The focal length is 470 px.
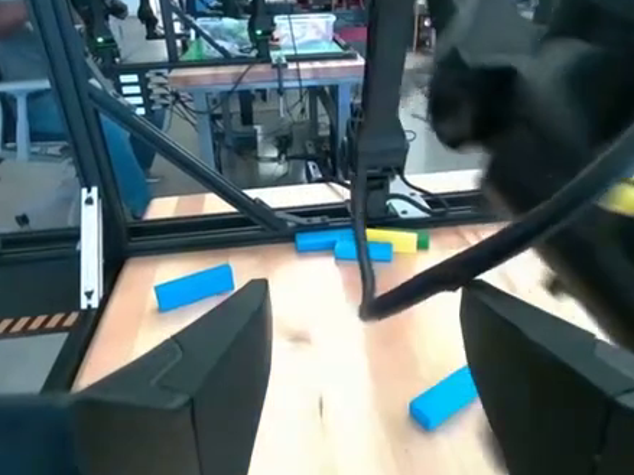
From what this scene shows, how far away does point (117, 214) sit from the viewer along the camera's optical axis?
618 mm

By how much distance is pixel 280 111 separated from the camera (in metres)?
3.08

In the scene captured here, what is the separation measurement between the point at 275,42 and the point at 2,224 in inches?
67.79

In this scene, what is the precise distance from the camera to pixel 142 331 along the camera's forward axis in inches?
20.25

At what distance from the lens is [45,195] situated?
272.6cm

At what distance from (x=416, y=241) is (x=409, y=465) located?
320 millimetres

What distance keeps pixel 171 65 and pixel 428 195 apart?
146.5cm

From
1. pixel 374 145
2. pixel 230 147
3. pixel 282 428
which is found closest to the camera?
pixel 282 428

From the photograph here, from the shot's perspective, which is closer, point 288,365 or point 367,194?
point 288,365

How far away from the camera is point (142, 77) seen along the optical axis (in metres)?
1.83

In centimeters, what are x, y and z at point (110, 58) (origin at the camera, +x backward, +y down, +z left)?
(-181.1, -70.1, 80.8)

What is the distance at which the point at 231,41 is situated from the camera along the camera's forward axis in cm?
195.8

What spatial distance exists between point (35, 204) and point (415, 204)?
2.61m

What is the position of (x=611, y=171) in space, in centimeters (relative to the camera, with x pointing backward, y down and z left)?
(-9.3, -1.3, -5.9)

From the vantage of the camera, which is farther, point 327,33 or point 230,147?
point 230,147

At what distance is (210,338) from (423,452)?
1.162 feet

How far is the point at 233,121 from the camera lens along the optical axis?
3208 millimetres

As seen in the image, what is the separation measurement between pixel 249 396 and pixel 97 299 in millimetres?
529

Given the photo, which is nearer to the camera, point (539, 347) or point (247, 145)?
point (539, 347)

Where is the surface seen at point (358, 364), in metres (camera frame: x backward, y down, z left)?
(-0.462, 0.124, -0.041)

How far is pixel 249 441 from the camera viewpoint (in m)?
0.09

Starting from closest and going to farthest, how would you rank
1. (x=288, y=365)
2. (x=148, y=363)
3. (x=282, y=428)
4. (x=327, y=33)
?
(x=148, y=363) < (x=282, y=428) < (x=288, y=365) < (x=327, y=33)

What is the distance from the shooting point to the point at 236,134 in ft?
10.06
